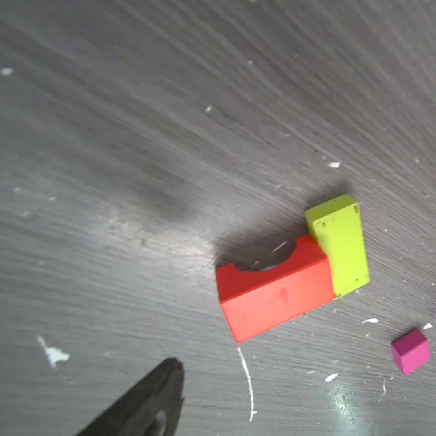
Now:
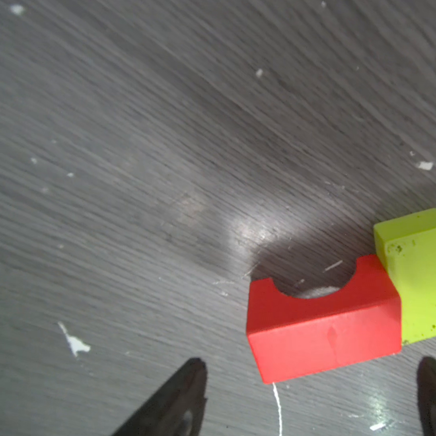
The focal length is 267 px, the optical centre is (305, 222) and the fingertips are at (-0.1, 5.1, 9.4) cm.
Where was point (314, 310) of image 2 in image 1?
[268, 277]
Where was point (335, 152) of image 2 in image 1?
[270, 161]
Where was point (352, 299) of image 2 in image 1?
[295, 264]
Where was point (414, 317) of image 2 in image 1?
[341, 274]
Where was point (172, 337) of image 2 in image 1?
[149, 330]
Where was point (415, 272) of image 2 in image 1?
[336, 240]
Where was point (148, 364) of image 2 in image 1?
[126, 361]
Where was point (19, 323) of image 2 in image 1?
out of view
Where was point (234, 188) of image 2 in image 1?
[195, 195]
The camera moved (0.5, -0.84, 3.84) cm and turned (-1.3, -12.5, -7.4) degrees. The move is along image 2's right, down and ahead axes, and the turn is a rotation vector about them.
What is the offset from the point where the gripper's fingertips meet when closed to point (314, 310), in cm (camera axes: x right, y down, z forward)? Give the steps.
Match in image 1: (268, 277)
Lens distortion: small
With the camera's turn undone = (268, 277) rotated by (1.3, 12.5, 7.4) degrees = (320, 269)
Shift in y = 269 − 310 = -41 px
Pixels from centre = 269 − 222 = 47 px
Depth = (focal length × move down − pixels from centre × move ahead) / shift = (267 × (-0.84) − 47 × 3.84) / (-41) = (-224.28 − 180.48) / (-41) = -404.76 / (-41) = 9.9 cm
Right of the camera ≈ 0.3 cm
Down from the camera ≈ 3.0 cm
From the fingertips = (right, down, depth) − fingertips = (0.3, 3.0, 9.9) − (-0.1, 5.1, 9.4) = (0.4, -2.1, 0.5) cm
Would closing now pinch that exact spot? maybe
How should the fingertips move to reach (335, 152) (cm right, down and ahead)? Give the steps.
Match in image 1: (270, 161)
Lens distortion: small
With the camera's turn undone = (270, 161) rotated by (1.3, 12.5, 7.4) degrees = (337, 154)
Shift in x = 337 − 335 = 2 px, too small to triangulate
Depth by eye ≈ 10.3 cm
Right of the camera ≈ 1.1 cm
Down from the camera ≈ -2.5 cm
From the fingertips = (right, down, depth) − fingertips = (1.1, -2.5, 10.3) − (-0.1, 5.1, 9.4) = (1.2, -7.6, 0.9) cm
Would closing now pinch that exact spot? no
